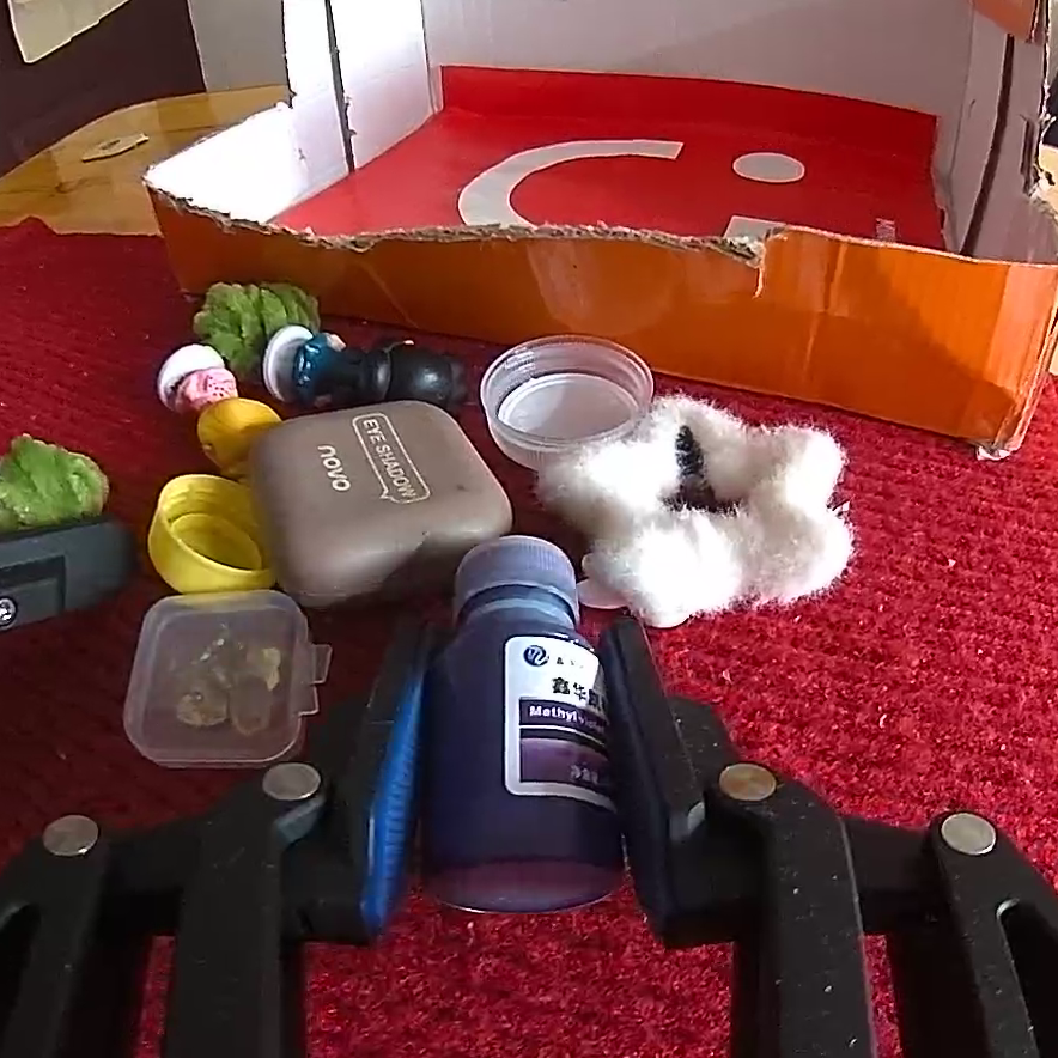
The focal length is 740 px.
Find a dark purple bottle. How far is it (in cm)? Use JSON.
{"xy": [521, 820], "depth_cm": 8.0}
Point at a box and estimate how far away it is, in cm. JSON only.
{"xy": [754, 160], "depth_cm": 29.6}
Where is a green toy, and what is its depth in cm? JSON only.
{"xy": [235, 317], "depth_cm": 19.5}
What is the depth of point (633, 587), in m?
0.125
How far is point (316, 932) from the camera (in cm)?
6.1
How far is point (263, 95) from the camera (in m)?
0.499
